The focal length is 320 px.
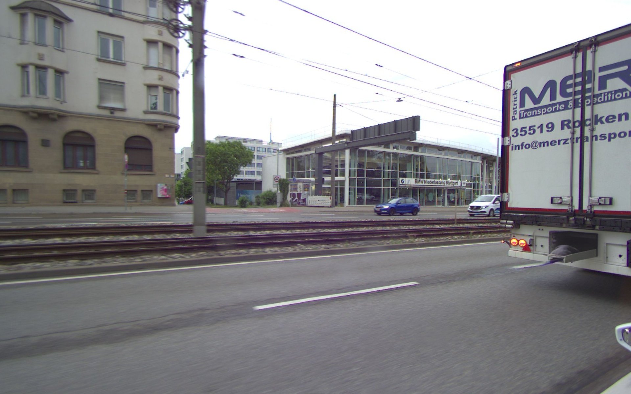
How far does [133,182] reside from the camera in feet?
79.4

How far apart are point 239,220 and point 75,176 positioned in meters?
16.0

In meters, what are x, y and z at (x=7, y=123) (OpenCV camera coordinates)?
(-19.79, -4.67, 20.63)

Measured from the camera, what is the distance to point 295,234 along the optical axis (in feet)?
35.5

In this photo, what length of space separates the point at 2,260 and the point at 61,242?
1404 mm

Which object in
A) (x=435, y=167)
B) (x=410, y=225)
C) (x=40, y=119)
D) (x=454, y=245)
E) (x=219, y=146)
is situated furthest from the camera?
(x=219, y=146)

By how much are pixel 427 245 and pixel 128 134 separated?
23.1 meters

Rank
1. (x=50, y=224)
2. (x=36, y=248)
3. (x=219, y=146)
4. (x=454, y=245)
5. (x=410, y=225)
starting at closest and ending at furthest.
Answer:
1. (x=36, y=248)
2. (x=454, y=245)
3. (x=50, y=224)
4. (x=410, y=225)
5. (x=219, y=146)

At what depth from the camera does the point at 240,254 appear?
753 cm

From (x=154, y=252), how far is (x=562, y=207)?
7778mm

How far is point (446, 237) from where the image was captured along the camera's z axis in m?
11.3

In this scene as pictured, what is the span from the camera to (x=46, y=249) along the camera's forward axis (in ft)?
24.6

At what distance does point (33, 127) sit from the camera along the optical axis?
21.1 meters

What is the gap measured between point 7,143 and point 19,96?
2.98 meters

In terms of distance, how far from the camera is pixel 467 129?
580 cm

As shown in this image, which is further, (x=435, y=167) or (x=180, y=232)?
(x=435, y=167)

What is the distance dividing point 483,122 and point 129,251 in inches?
311

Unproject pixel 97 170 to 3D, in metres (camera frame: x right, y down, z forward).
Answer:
(-15.72, -1.98, 23.02)

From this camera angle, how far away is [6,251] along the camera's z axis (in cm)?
709

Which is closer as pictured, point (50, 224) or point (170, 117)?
point (50, 224)

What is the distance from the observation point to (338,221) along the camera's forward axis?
1463cm

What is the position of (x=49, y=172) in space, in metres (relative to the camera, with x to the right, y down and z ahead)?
(-17.98, -1.71, 21.68)

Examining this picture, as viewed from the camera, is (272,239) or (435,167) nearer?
(272,239)
